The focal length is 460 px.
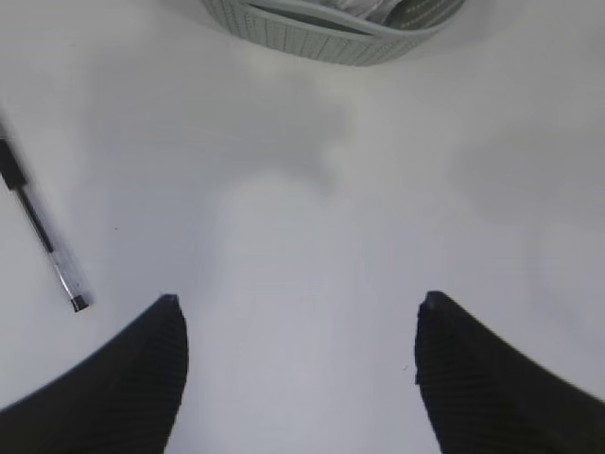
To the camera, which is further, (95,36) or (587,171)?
(587,171)

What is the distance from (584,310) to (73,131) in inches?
14.16

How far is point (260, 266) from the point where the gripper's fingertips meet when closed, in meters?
0.183

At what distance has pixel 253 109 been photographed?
0.994ft

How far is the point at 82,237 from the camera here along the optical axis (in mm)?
290

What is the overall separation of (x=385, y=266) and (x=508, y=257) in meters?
0.086

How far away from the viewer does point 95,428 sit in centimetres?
6.9

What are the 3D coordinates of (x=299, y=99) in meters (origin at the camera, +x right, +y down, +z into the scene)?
(-0.003, -0.072, 0.306)

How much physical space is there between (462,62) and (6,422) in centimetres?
32.2

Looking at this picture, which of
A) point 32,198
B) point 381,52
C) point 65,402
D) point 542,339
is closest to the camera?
point 65,402

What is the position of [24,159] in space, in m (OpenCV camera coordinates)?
(-0.172, -0.031, 0.288)

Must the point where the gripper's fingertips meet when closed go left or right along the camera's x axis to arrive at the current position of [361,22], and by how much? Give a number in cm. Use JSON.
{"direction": "right", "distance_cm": 2.8}

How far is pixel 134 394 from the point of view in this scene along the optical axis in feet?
0.280

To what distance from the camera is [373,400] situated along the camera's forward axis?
30.7 cm

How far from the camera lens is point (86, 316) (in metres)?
0.289

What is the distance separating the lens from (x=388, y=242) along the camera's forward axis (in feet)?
1.019

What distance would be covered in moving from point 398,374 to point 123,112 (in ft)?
0.806

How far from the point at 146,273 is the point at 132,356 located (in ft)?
0.716

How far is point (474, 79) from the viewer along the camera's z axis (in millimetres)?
319

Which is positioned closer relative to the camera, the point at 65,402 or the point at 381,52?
the point at 65,402

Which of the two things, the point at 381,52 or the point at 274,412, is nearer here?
the point at 381,52

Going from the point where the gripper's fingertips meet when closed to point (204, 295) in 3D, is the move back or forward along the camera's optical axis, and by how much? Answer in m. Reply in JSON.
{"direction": "forward", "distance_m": 0.176}

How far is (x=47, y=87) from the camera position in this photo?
11.42 inches

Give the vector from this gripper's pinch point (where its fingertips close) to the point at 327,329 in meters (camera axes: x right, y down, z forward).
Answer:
(0.017, 0.053, 0.184)

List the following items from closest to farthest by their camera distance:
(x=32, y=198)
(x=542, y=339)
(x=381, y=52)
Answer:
(x=381, y=52) < (x=32, y=198) < (x=542, y=339)

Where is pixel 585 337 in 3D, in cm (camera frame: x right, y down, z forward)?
(19.5, 8.8, 32.4)

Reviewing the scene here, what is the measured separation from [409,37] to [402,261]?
0.479 ft
